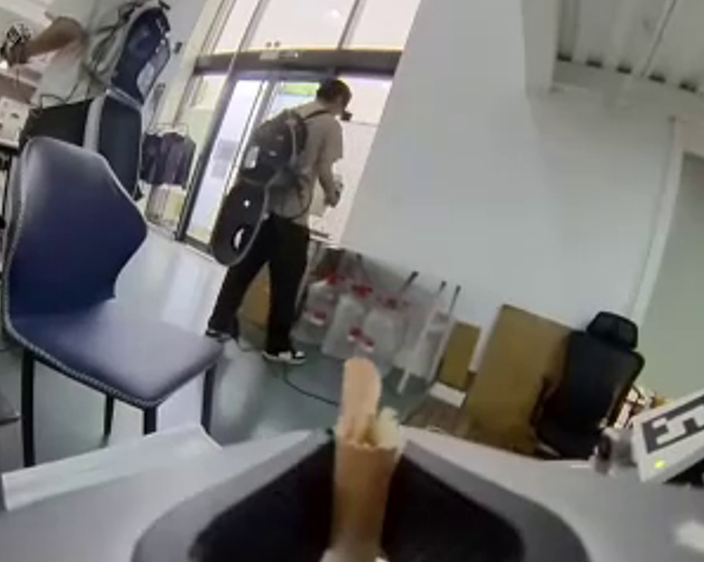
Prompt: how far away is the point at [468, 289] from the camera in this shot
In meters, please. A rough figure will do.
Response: About 2.5 m

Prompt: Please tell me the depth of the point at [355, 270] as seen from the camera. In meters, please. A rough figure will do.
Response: About 2.5 m

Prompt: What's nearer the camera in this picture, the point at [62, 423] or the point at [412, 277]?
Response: The point at [62, 423]

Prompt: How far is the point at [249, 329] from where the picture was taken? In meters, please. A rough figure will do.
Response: About 2.4 m

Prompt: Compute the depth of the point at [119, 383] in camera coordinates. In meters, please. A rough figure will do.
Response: About 0.6 m

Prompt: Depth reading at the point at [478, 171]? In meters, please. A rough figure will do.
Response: About 2.5 m

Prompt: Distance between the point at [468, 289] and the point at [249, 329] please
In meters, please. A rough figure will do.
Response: About 1.6 m

